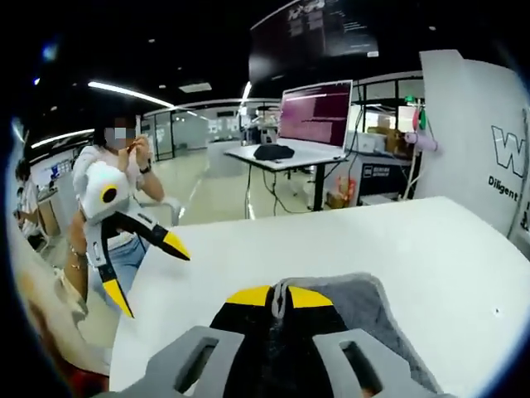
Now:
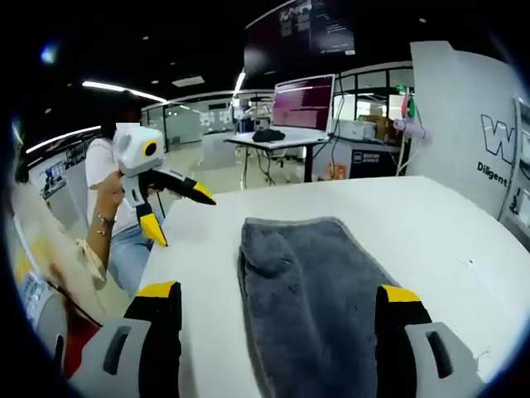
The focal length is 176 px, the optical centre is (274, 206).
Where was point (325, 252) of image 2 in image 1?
hidden
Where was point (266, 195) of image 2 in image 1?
[266, 228]
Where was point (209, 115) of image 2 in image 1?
[217, 123]
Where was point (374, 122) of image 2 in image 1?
[384, 134]
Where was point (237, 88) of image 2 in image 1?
[244, 96]
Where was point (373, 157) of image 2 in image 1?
[383, 170]
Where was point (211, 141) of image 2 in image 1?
[217, 149]
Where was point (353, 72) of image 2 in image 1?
[363, 82]
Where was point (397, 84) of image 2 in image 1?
[405, 95]
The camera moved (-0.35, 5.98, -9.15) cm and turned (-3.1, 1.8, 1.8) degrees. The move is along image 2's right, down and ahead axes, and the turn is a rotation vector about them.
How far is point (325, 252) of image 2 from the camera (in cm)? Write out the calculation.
Same point in image 1: hidden, so can't triangulate
Estimated depth ~ 23.3 cm
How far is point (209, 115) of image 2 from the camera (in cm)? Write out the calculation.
Same point in image 1: (217, 123)
Lens distortion: too large to triangulate
Estimated depth ~ 527.5 cm
